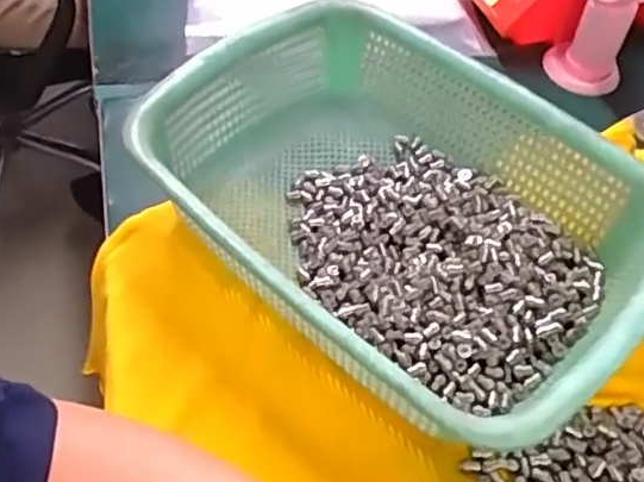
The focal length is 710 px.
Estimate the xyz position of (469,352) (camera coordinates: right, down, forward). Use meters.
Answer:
(0.081, 0.062, 0.401)

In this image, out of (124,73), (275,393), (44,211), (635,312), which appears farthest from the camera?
(44,211)

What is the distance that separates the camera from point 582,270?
0.445 metres

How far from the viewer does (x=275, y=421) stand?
39.9 centimetres

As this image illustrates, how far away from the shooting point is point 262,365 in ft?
1.346

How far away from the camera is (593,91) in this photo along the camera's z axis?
587 mm

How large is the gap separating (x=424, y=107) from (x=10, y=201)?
1.214 m

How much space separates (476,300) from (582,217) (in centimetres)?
10.2

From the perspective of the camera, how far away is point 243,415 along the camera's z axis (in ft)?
1.321

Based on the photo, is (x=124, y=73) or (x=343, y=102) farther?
(x=124, y=73)

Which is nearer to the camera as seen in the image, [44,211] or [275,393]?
[275,393]

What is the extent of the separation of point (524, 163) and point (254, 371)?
0.736 ft

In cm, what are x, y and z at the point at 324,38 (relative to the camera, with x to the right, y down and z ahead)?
(0.1, -14.4, 50.3)

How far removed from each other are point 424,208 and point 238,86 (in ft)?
0.494

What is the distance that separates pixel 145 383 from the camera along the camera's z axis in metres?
0.412

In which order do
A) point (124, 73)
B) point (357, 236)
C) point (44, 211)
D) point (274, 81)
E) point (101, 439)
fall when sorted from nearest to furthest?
1. point (101, 439)
2. point (357, 236)
3. point (274, 81)
4. point (124, 73)
5. point (44, 211)

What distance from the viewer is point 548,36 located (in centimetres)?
60.7

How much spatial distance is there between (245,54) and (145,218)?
12.9 centimetres

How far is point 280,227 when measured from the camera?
1.514 ft

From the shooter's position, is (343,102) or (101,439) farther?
(343,102)

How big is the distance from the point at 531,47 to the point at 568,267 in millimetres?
255

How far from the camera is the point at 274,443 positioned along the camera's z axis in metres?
0.394

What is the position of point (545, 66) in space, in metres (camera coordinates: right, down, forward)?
(0.188, -0.148, 0.606)
